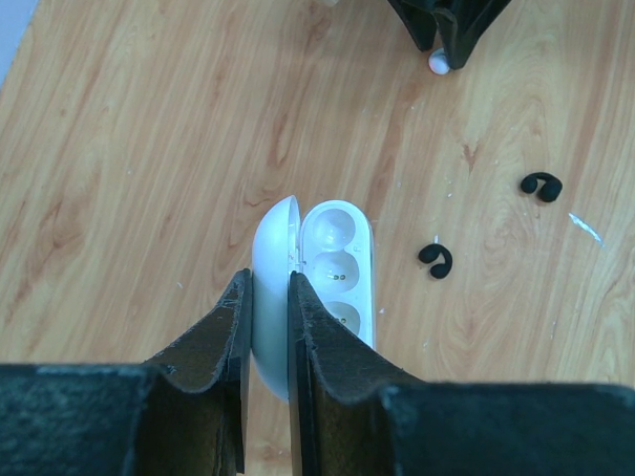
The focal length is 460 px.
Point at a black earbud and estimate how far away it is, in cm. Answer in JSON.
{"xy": [432, 251], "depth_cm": 35.0}
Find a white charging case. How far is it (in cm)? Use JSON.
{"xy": [318, 247], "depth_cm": 15.1}
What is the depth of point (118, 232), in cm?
43.0
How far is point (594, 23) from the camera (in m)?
0.363
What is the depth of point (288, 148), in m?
0.406
